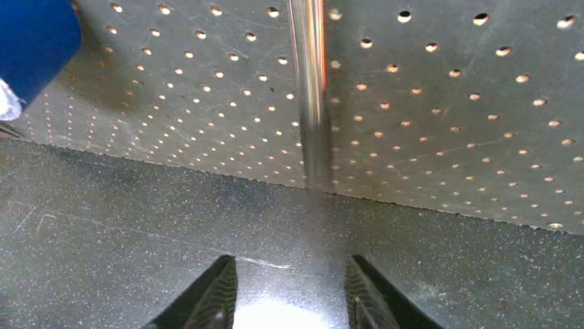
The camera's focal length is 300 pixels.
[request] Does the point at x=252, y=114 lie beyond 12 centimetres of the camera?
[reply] yes
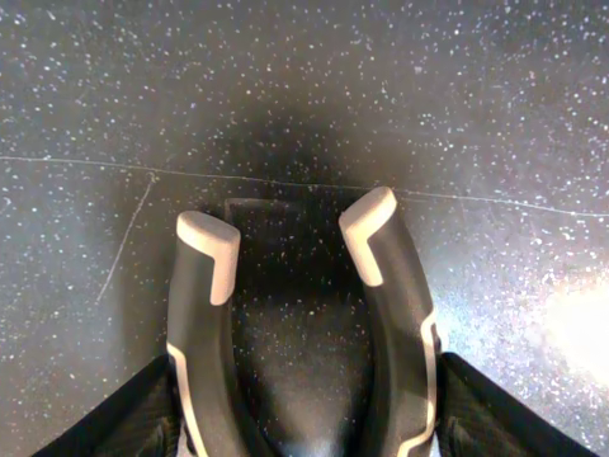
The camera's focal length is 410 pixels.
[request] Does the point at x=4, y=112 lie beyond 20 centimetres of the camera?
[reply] no
